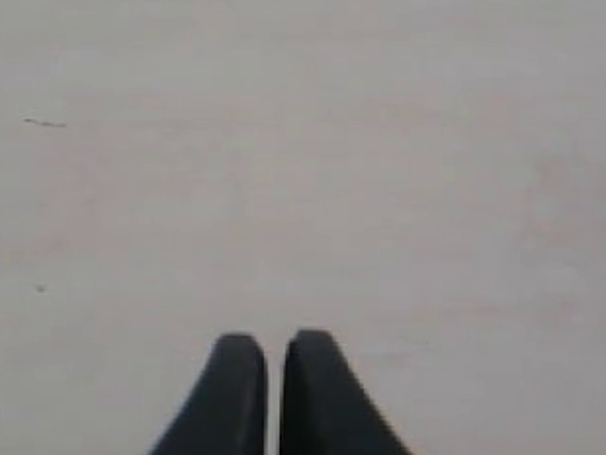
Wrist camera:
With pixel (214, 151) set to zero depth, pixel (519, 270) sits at -0.068 meters.
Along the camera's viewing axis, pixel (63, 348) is 0.359 meters out.
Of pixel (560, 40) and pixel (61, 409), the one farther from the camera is pixel (560, 40).
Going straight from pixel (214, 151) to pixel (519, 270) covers 0.154 meters.
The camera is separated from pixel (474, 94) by 0.486 meters.
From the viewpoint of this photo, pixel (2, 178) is 0.442 meters away.
